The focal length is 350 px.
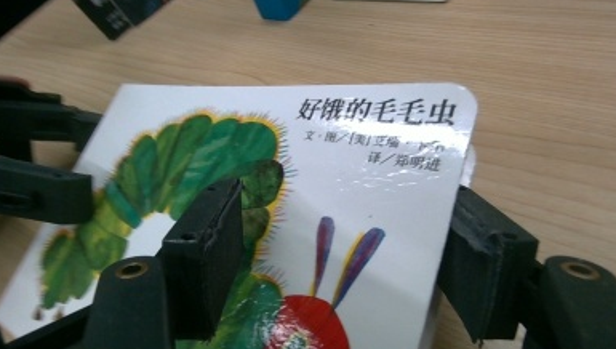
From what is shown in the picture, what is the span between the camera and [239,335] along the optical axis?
0.08 metres

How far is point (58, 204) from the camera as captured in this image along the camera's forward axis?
14.1 centimetres

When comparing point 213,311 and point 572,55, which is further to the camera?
point 572,55

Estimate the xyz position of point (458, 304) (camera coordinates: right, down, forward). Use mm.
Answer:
(33, 29, 76)

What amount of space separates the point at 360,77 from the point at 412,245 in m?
0.13

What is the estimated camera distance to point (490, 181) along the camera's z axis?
136mm

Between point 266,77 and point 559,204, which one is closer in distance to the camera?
point 559,204

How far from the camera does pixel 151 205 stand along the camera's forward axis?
0.403 ft

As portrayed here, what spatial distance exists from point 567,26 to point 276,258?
0.585 feet

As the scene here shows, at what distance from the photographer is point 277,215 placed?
0.09 metres

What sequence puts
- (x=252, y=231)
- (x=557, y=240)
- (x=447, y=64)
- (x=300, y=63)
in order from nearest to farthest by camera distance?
(x=252, y=231) → (x=557, y=240) → (x=447, y=64) → (x=300, y=63)

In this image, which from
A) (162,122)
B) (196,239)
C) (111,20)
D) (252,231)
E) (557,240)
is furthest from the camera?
(111,20)

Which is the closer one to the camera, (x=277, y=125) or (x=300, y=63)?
(x=277, y=125)

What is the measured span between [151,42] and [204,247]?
0.29m

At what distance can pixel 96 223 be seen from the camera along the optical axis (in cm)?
14.9

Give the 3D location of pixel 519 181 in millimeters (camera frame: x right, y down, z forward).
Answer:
(80, 3, 132)

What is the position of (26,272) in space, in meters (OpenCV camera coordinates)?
(-0.131, 0.046, 0.158)

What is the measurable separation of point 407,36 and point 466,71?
0.147 feet

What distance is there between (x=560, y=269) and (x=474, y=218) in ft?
0.06

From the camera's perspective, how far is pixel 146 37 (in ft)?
1.01

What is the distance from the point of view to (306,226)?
0.09 m

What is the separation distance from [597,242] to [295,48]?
0.603 feet

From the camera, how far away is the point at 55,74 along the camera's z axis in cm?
32.5
